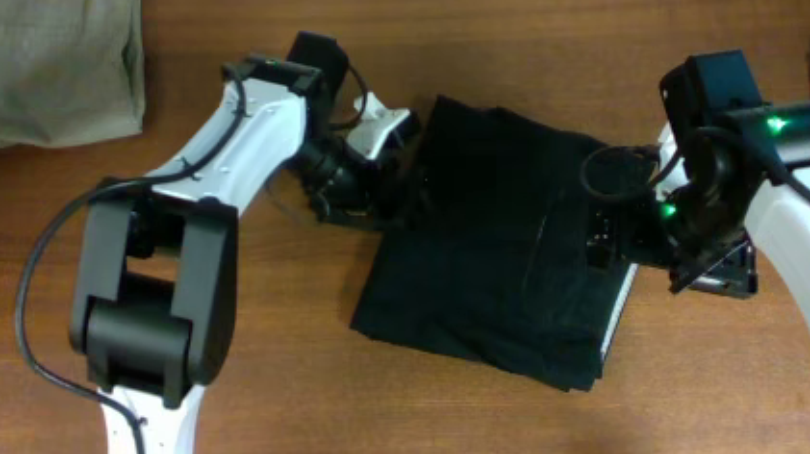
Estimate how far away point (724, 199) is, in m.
0.573
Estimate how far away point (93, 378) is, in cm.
57.7
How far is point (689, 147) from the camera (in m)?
0.641
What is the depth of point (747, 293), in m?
0.717
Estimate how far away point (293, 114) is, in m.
0.692
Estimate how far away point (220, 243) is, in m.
0.542
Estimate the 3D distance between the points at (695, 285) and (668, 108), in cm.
15.1
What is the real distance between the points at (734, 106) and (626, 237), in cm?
13.8
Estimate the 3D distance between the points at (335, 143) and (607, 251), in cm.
27.1
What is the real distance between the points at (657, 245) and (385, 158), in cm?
27.7
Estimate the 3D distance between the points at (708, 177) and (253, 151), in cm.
31.2
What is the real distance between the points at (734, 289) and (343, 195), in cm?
36.0
